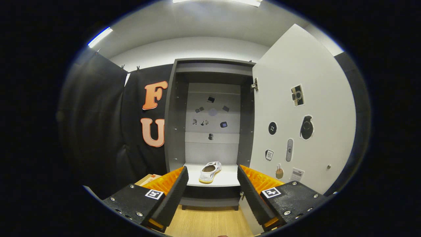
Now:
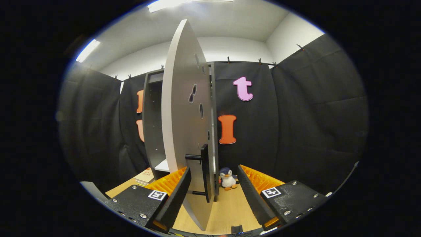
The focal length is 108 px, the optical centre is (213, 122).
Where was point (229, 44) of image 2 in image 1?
[247, 48]
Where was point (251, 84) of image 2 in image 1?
hidden
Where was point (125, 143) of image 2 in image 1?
[124, 143]
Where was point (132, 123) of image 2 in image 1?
[135, 120]
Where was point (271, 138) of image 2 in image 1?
hidden
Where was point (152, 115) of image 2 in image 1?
[174, 114]
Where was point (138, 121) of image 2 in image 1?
[143, 120]
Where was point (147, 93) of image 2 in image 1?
[173, 86]
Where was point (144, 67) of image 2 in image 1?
[154, 60]
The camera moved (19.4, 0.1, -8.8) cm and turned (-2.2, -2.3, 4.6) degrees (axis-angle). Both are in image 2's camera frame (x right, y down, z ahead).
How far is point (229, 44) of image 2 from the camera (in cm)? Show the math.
Same point in image 1: (247, 48)
Lens distortion: too large to triangulate
Estimated depth ≈ 113.7 cm
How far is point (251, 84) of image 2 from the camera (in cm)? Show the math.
Same point in image 1: hidden, so can't triangulate
Estimated depth ≈ 90.3 cm
